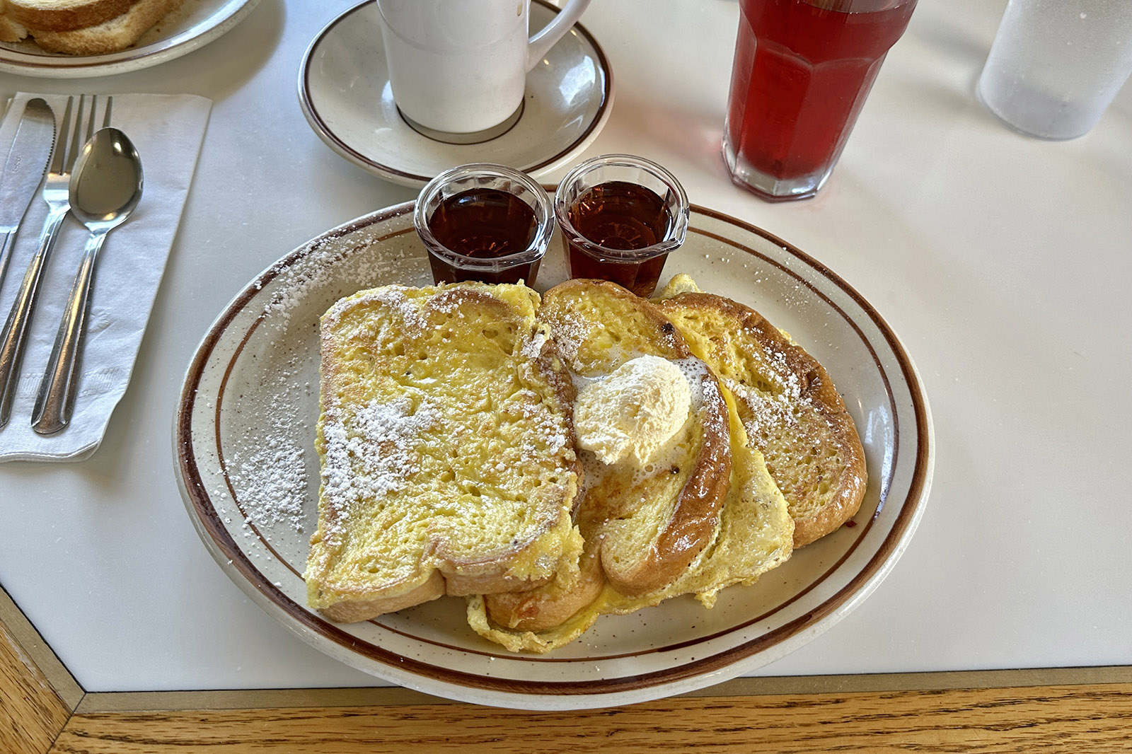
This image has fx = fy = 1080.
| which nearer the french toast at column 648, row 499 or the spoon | The french toast |
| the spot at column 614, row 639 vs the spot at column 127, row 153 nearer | The spot at column 614, row 639 |
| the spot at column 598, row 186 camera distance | 52.5 centimeters |
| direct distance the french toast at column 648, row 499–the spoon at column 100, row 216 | 31.7 centimeters |
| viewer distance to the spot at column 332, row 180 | 58.4 centimeters |
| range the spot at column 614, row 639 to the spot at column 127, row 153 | 36.2 centimeters |
